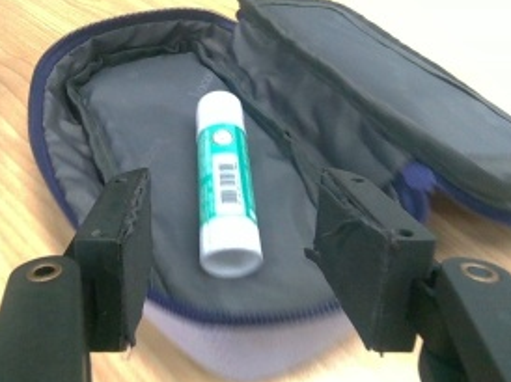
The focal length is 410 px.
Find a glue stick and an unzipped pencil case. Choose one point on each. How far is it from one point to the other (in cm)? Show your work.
Glue stick: at (226, 177), depth ≈ 17.8 cm
Unzipped pencil case: at (114, 105), depth ≈ 24.8 cm
Offset across the image ≈ 7.8 cm
Depth offset = 24.8 - 17.8 = 7.0 cm
Total distance = √(offset across the image² + depth offset²) = √(7.8² + 7.0²) = 10.5 cm
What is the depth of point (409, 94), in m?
0.196
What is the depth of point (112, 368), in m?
0.159
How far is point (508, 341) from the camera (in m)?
0.052
